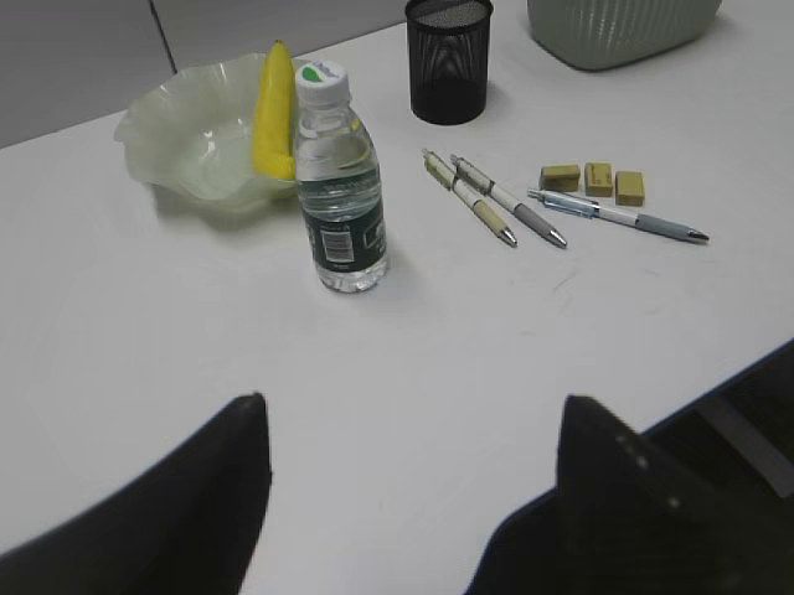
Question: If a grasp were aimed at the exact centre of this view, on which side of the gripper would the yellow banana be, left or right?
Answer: left

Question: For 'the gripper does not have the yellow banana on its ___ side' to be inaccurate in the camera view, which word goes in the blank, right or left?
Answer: left

